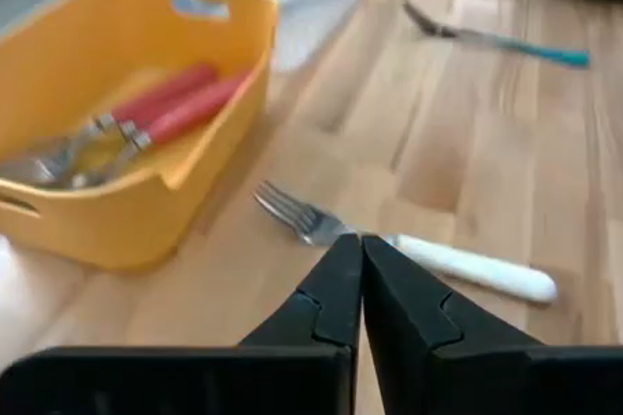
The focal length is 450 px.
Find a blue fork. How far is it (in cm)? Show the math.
Pixel: (505, 41)
Edges: (408, 14), (587, 66)
Size in pixels = sqrt((587 - 408)^2 + (66 - 14)^2) = 186 px
Real size ≈ 17.1 cm
Distance from the camera = focal length * real size / size in pixels = 450 * 17.1 / 186 = 41.4 cm
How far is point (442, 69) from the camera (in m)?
0.386
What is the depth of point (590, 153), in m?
0.313
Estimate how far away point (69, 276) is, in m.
0.240
